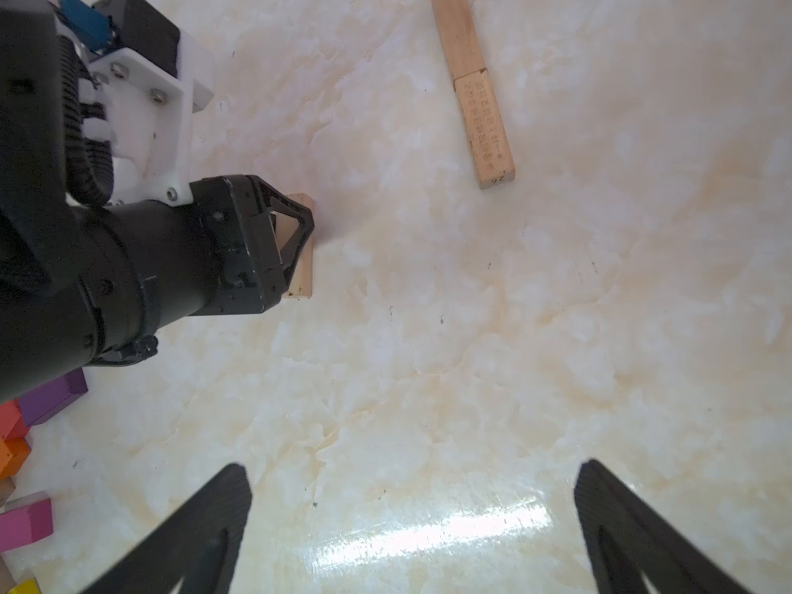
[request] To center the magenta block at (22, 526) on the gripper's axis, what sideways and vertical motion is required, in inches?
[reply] The gripper should go 13.1 in to the left and 8.7 in down.
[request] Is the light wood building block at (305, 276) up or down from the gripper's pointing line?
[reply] Move down.
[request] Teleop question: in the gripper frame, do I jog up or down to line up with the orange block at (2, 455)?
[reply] In the end effector's frame, pointing straight at the orange block at (2, 455) requires the gripper to move down.
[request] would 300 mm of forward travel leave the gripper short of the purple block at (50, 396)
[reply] No.
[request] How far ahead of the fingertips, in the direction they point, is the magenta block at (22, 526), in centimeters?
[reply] Roughly 11.6 cm.
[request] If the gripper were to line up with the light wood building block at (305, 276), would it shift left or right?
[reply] I'd say left.
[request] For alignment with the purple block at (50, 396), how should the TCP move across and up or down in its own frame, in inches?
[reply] Aligning the claw with the purple block at (50, 396) in the end effector's frame takes 12.6 in to the left and 5.3 in down.
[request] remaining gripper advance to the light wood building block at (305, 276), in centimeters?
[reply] Roughly 18.3 cm.
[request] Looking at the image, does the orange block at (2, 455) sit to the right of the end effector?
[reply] No.
